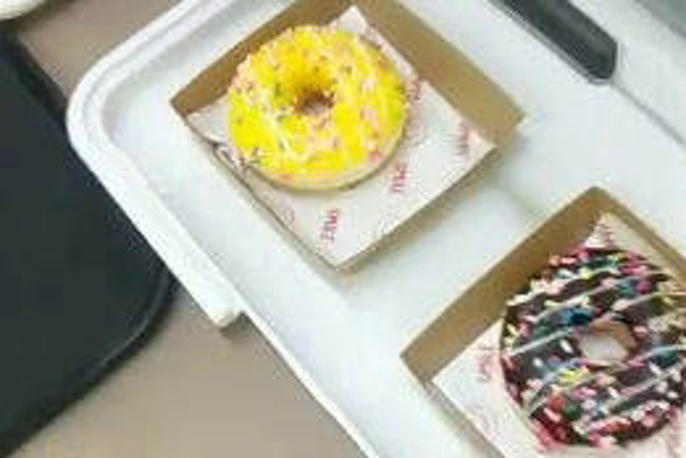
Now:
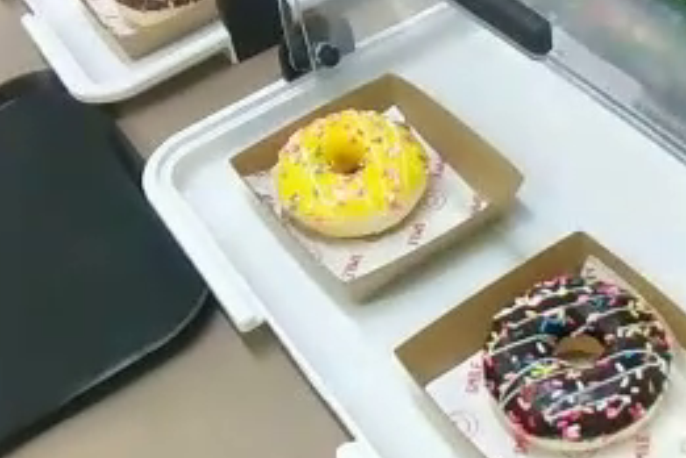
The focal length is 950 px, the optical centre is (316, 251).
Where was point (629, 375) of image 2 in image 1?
[666, 377]
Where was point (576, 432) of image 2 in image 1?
[610, 443]
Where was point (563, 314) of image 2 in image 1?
[588, 302]
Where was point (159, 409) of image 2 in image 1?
[135, 420]
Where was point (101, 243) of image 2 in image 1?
[30, 207]
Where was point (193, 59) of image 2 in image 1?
out of view
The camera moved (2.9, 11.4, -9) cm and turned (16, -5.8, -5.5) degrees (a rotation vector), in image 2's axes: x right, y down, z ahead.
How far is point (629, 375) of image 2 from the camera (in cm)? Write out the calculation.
Same point in image 1: (666, 377)
Lens distortion: too large to triangulate
Depth by eye ≈ 42.8 cm
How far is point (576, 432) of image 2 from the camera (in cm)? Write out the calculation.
Same point in image 1: (610, 443)
Lens distortion: too large to triangulate
Depth by eye ≈ 42.5 cm
